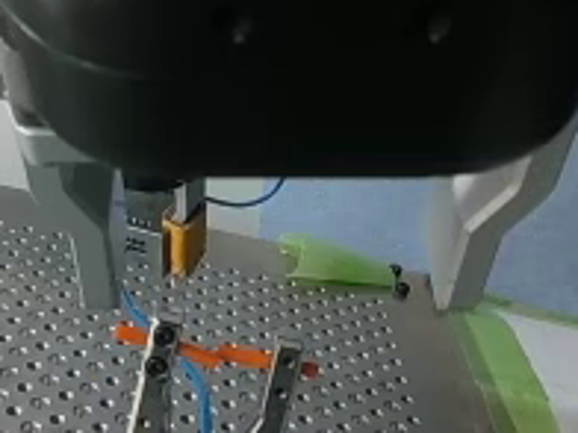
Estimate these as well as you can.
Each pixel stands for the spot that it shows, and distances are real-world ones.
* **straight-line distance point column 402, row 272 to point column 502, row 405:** 6.4 in.
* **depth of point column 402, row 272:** 26.2 in.
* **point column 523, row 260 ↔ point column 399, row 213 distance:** 4.3 in.
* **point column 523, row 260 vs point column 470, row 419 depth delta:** 10.1 in.
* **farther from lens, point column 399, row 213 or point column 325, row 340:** Point column 399, row 213.
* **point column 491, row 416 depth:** 20.0 in.
